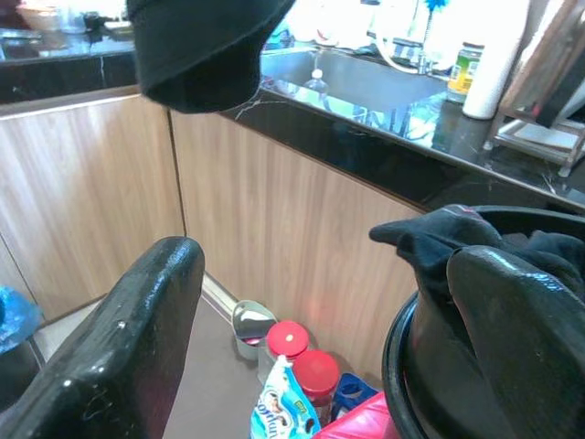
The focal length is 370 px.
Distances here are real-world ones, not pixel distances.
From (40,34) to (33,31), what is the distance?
0.02 metres

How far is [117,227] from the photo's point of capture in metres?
1.09

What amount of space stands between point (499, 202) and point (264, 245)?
648mm

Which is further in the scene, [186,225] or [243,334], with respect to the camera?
[186,225]

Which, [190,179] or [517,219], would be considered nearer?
[517,219]

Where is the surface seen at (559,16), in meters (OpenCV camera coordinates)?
(0.308, -0.239, 0.427)

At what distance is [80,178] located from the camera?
971 millimetres

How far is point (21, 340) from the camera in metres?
0.88

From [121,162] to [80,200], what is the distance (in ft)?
0.48

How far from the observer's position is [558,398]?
6.3 centimetres

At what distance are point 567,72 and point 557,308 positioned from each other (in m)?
0.48

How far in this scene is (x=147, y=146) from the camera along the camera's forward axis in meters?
1.05

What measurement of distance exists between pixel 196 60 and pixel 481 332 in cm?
17.8

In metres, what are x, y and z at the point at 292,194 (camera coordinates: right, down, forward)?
(-0.006, -0.062, 0.860)

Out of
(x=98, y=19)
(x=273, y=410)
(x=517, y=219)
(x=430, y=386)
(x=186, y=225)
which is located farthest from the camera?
(x=186, y=225)

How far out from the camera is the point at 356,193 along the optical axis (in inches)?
28.25

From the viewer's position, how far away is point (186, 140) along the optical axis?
3.576 feet

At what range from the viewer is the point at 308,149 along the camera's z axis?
2.547ft

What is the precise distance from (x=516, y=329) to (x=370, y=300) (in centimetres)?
77.6

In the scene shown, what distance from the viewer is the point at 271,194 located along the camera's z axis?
0.92 m

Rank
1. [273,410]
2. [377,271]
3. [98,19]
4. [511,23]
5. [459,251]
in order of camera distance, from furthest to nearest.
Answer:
[98,19] > [273,410] > [377,271] > [511,23] > [459,251]

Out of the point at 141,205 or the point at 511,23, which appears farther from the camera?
the point at 141,205

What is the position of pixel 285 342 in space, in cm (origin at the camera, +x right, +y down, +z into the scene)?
(-2.7, 33.3, 101.1)
